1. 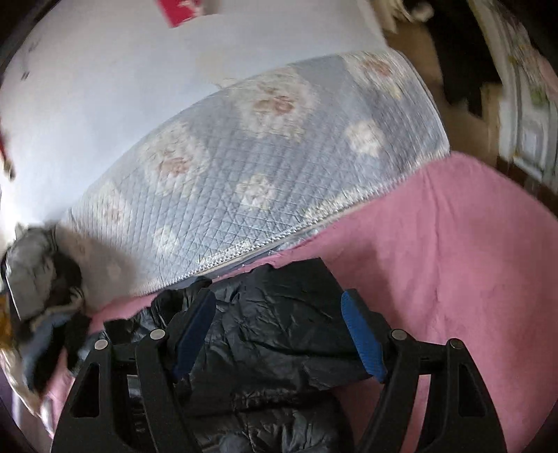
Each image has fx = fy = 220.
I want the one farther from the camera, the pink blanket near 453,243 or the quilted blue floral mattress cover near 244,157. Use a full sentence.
As for the pink blanket near 453,243 and the quilted blue floral mattress cover near 244,157, the farther away is the quilted blue floral mattress cover.
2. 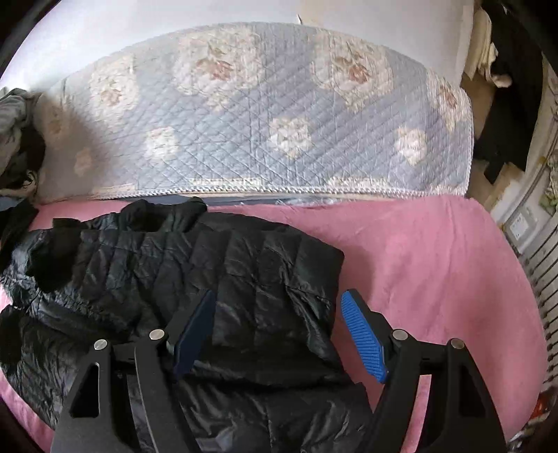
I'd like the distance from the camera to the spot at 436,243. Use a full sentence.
Looking through the camera, the spot at 436,243 is about 31.7 cm away.
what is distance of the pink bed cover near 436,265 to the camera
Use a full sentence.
The distance between the lens and the pink bed cover near 436,265 is 28.9 cm.
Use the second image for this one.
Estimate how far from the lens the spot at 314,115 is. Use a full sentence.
Measured from the camera, the spot at 314,115 is 39.8 cm away.
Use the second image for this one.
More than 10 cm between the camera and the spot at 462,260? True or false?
true
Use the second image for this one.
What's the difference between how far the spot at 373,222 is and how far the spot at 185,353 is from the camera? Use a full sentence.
The front-to-back separation from the spot at 185,353 back to the spot at 373,222 is 32.4 cm.
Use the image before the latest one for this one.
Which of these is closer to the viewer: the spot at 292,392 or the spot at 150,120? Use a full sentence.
Between the spot at 292,392 and the spot at 150,120, the one closer to the camera is the spot at 292,392.
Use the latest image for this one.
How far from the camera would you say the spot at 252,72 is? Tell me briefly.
The spot at 252,72 sits 35.1 cm from the camera.
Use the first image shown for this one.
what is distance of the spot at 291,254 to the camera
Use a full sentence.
Along the camera's viewing axis, the spot at 291,254 is 44.3 cm out.
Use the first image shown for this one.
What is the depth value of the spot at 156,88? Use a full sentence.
Along the camera's viewing axis, the spot at 156,88 is 43.6 cm out.
